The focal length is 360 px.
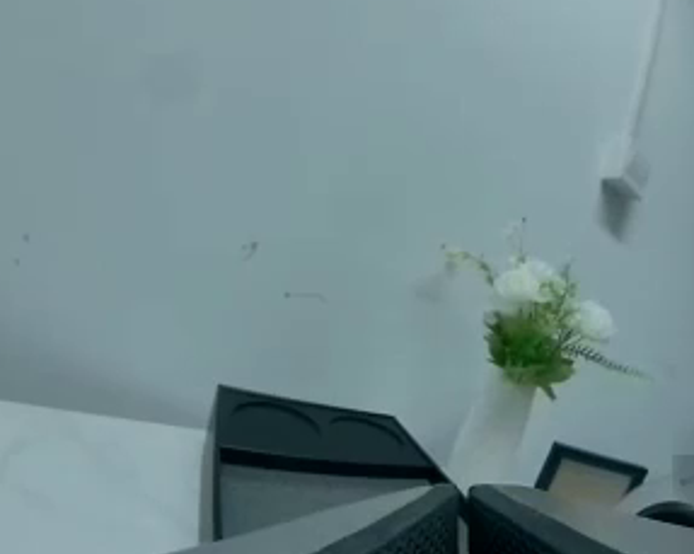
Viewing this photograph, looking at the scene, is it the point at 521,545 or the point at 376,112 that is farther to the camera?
the point at 376,112

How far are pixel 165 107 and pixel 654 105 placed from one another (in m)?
0.862

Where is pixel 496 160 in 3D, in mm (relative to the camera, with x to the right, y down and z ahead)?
(207, -172, 483)

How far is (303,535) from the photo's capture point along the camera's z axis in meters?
0.073

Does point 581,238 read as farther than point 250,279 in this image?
Yes

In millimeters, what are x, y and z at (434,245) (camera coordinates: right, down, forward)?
(113, -43, 472)

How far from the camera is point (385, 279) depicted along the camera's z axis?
461 mm

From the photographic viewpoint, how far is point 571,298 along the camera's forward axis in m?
0.309

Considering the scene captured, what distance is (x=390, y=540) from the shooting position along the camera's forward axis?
6.8 cm

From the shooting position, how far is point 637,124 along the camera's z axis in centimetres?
54.6

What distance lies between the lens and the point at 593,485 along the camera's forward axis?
35.7 cm

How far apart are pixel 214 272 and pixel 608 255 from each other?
64.5 cm

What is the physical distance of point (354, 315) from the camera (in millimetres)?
456

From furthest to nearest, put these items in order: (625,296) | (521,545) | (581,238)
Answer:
(625,296), (581,238), (521,545)

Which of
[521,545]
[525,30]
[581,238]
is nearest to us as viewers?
[521,545]

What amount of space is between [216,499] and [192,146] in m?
0.339

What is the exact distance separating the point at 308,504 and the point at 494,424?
0.753ft

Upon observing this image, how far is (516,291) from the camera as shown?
30.3 centimetres

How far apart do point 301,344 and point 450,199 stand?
0.269 meters

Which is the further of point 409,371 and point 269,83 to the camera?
point 409,371

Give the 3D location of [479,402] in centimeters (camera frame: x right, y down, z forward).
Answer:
(14.9, 14.7, 38.6)

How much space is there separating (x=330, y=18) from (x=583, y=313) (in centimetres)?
44.6

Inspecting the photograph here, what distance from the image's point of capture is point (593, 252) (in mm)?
553
